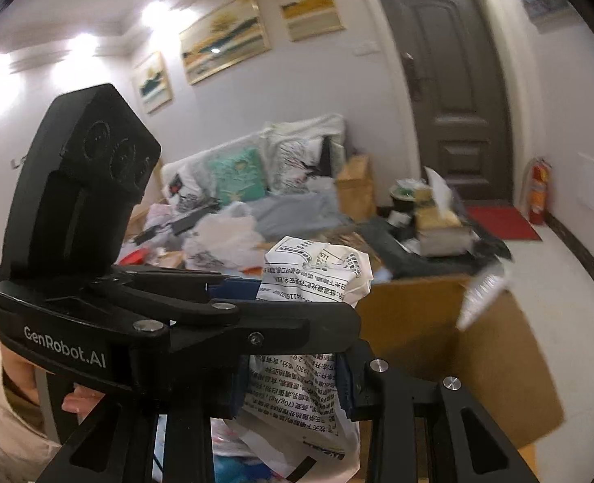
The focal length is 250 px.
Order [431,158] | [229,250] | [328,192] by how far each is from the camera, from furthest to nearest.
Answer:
1. [431,158]
2. [328,192]
3. [229,250]

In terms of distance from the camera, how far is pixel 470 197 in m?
1.724

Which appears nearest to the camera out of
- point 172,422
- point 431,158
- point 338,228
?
point 172,422

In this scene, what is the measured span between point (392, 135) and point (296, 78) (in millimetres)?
794

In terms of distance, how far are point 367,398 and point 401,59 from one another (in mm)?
2075

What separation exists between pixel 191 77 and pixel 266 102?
788 millimetres

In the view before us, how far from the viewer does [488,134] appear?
4.651 ft

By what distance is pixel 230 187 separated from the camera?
5.824ft

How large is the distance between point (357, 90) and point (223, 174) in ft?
3.764

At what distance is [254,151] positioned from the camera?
1730 mm

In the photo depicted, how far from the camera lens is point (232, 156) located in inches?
69.31

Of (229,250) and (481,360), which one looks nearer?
(481,360)

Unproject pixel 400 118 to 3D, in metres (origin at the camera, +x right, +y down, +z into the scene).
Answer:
(0.709, -0.849, 1.470)

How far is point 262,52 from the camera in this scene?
58.04 inches

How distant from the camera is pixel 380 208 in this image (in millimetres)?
1823

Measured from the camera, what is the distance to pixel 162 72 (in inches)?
67.68

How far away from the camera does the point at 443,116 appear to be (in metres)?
1.506

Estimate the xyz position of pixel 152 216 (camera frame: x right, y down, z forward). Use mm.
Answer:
(-1241, -227, 1892)

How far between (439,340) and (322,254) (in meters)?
0.212

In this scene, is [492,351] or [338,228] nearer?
[492,351]

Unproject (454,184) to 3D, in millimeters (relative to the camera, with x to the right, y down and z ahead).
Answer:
(1290, -476, 1725)

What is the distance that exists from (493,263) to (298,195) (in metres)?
1.334

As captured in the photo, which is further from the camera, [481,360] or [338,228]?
[338,228]
